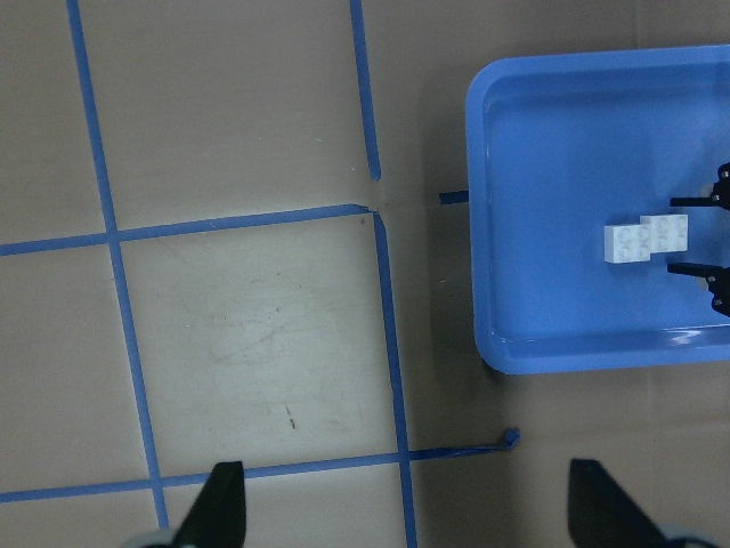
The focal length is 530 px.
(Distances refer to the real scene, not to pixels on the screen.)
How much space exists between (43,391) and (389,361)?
327 millimetres

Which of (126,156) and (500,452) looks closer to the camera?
(126,156)

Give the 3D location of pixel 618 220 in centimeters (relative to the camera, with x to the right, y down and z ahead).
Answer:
(22.5, -4.7, 47.7)

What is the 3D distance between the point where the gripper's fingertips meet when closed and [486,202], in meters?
0.32

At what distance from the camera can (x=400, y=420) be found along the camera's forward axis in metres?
0.50

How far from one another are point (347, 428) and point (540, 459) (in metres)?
0.19

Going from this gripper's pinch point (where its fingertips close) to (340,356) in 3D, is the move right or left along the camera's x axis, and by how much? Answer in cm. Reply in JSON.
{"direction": "left", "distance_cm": 3.9}

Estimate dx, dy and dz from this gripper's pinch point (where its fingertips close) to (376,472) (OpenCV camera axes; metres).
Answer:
(-0.005, 0.133, 0.348)

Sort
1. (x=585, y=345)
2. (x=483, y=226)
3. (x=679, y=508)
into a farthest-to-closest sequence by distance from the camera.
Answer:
(x=679, y=508), (x=585, y=345), (x=483, y=226)

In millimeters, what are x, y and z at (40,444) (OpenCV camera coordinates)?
(-316, 164, 503)

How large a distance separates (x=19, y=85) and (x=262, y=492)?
431 millimetres

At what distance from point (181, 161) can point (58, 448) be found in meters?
0.30

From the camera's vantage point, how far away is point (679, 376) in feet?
1.64

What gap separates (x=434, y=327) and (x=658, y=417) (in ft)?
0.77

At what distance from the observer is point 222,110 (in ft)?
1.52

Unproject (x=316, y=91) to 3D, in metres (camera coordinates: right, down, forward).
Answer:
(-0.047, -0.159, 0.462)

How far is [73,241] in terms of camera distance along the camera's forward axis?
478 millimetres

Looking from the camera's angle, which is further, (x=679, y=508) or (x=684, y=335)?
(x=679, y=508)

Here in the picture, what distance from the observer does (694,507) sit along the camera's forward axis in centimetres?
51.6

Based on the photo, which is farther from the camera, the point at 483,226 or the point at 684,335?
the point at 684,335

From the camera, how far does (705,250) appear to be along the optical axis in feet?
1.58

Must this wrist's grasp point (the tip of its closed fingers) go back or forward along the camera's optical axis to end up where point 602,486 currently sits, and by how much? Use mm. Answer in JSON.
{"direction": "back", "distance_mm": 33}

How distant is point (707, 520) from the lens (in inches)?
20.41

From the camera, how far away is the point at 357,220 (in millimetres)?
477

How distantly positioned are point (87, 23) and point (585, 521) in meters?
0.52

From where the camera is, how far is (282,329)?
1.607 ft

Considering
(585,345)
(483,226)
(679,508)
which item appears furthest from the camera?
(679,508)
